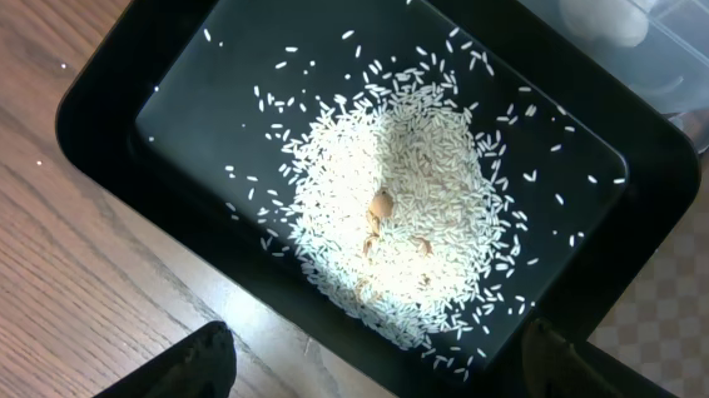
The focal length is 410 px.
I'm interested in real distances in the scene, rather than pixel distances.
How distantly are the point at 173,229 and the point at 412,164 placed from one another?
126 millimetres

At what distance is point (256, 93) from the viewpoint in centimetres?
22.9

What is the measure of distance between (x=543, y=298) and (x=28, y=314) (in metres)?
0.300

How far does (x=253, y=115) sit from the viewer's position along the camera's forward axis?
0.230 metres

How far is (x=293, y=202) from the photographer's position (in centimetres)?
23.2

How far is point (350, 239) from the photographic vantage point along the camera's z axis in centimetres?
23.0

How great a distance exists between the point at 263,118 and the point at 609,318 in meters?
0.233

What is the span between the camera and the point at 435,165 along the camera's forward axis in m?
0.224

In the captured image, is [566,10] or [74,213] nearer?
[566,10]

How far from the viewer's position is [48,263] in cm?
24.3

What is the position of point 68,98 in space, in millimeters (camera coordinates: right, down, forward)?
(-131, -46, 193)

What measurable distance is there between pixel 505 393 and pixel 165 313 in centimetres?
19.7

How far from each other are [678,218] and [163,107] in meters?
0.275

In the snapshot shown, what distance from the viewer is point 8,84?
0.237 m

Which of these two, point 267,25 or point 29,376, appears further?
point 29,376

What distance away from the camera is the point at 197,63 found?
23.0 cm

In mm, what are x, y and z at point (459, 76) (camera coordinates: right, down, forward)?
(59, -68, 225)

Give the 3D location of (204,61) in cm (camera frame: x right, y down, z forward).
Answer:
(-8.3, -7.6, 23.0)

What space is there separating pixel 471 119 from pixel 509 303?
0.109m

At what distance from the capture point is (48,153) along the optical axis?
0.239 metres

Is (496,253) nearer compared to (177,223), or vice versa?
(177,223)
